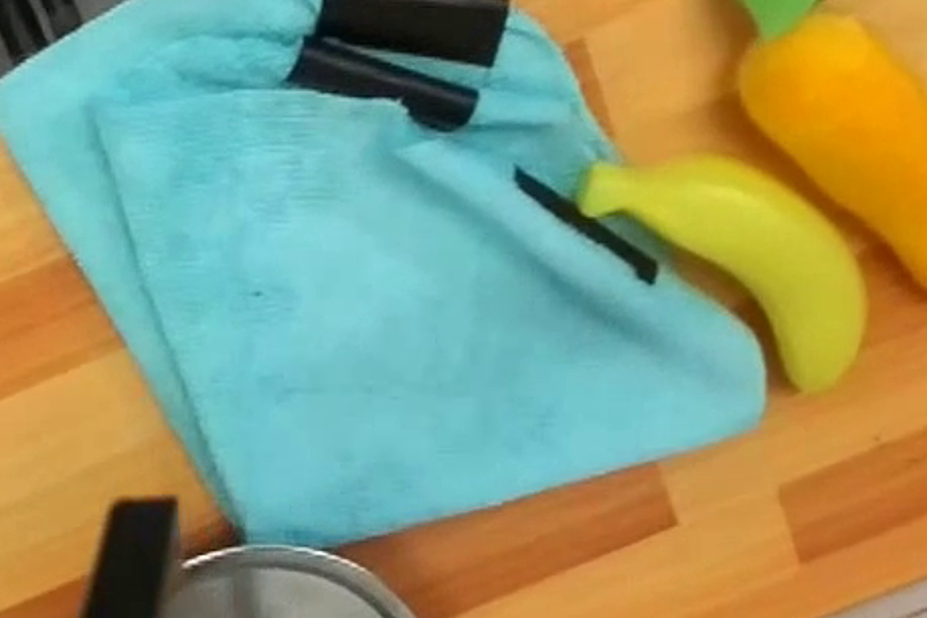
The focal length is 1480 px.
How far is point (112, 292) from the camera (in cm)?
38.9
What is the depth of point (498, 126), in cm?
37.6
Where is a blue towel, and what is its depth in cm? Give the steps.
Pixel: (415, 357)
Endpoints: (151, 383), (594, 122)
Apparent size = sqrt((594 - 151)^2 + (383 - 122)^2) = 514 px
True size: about 13.5 cm
Depth = focal length * true size / apparent size = 1480 * 13.5 / 514 = 38.9 cm
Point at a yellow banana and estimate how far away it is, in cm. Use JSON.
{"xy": [721, 211], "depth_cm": 37.5}
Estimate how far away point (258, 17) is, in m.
0.36
